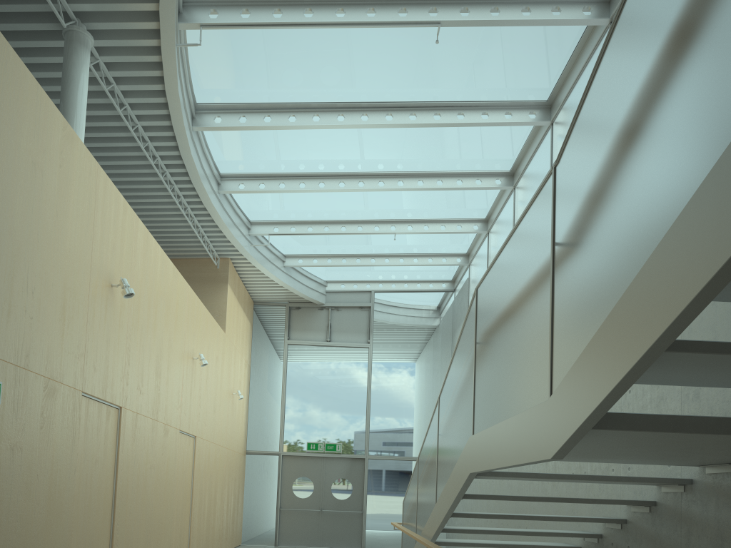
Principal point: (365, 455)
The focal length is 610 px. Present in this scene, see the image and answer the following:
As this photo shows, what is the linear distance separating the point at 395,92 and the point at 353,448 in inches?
317

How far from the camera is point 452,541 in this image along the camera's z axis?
6.16m

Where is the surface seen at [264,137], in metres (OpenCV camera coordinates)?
(-1.35, -4.27, 8.13)

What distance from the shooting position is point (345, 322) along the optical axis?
14330 millimetres

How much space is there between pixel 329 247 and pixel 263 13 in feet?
21.0

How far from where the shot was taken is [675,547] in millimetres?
4332

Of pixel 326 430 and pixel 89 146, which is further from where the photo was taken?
pixel 326 430

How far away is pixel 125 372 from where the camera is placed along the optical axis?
630 cm

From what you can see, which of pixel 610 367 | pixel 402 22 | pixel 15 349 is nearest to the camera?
pixel 610 367

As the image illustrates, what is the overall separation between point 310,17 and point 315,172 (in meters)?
3.31

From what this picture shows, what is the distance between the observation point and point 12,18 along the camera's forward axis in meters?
5.31

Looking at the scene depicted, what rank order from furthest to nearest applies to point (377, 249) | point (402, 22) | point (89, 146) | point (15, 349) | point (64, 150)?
point (377, 249) > point (89, 146) > point (402, 22) > point (64, 150) > point (15, 349)

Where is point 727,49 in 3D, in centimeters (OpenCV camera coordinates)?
(82, -92, 138)

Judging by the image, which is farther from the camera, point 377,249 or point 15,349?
point 377,249

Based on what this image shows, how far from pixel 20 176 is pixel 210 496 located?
22.5ft

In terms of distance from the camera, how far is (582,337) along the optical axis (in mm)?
2174

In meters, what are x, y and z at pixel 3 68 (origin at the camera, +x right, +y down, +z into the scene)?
(-2.35, -2.51, 3.93)

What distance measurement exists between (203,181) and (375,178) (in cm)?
260

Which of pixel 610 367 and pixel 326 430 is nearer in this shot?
pixel 610 367

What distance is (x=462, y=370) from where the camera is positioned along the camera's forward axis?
4466mm

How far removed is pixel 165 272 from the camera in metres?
7.47

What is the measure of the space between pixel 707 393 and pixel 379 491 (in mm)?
10292

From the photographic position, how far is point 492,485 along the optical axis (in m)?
9.84
